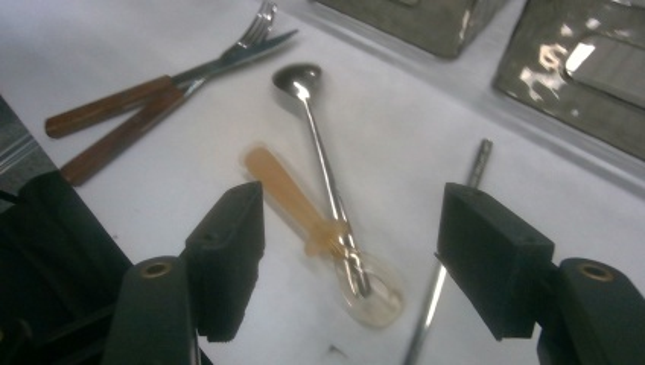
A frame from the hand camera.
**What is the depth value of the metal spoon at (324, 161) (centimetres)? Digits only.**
21.0

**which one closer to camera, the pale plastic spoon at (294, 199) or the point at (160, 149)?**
pale plastic spoon at (294, 199)

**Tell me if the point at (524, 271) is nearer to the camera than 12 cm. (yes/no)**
yes

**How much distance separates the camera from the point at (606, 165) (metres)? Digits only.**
0.193

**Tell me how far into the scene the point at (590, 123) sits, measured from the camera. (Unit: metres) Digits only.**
0.194

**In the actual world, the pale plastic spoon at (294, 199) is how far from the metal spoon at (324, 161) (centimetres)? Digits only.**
3.5

